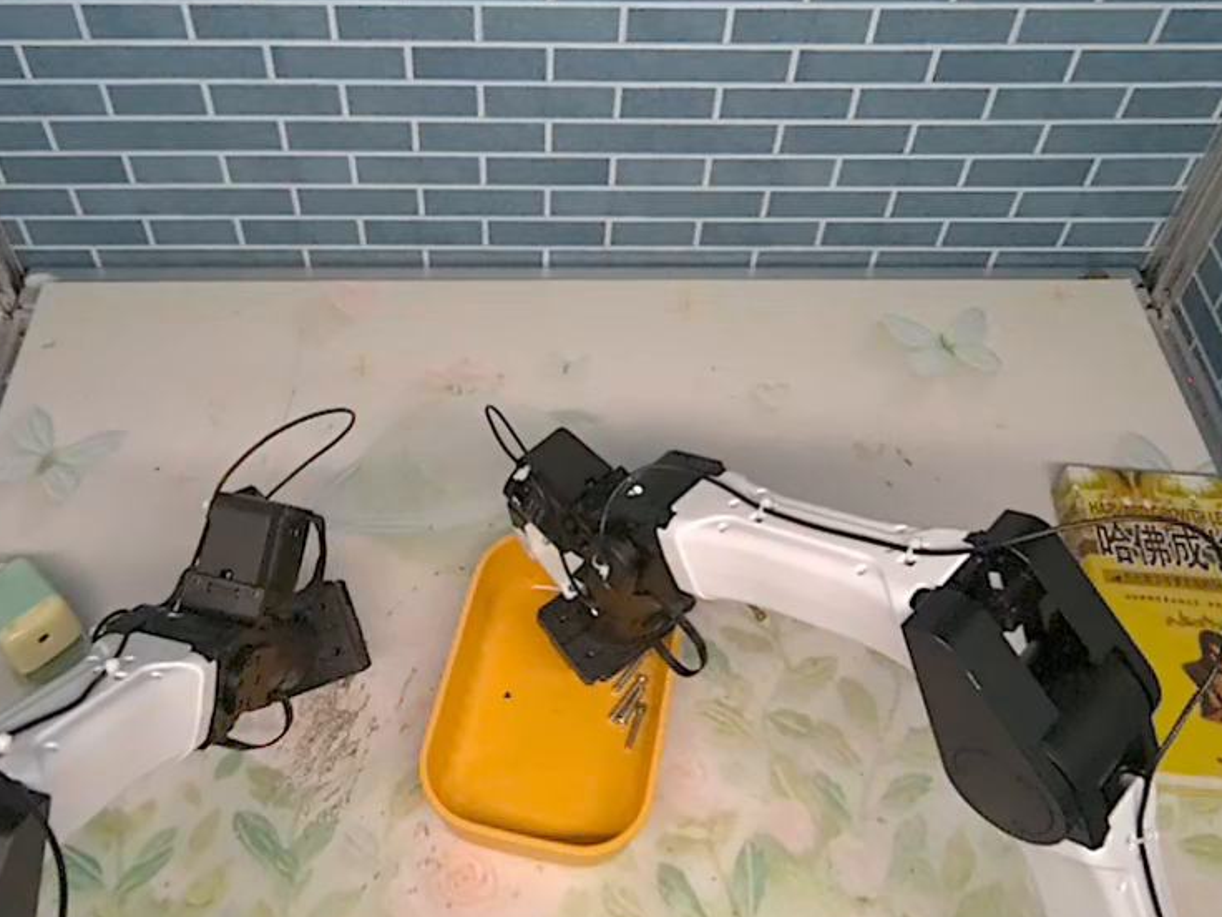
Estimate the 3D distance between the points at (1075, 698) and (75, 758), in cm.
44.8
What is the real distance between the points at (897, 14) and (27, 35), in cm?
74.9
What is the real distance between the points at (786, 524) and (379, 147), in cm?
64.6
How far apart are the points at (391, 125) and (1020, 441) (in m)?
0.646
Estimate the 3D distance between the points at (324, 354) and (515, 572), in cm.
34.2
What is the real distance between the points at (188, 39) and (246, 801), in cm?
63.3
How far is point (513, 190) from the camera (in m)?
1.190
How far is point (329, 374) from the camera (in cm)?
116.2
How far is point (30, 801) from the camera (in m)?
0.480
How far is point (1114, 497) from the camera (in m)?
1.029
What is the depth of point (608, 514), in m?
0.720
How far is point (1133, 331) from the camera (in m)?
1.213
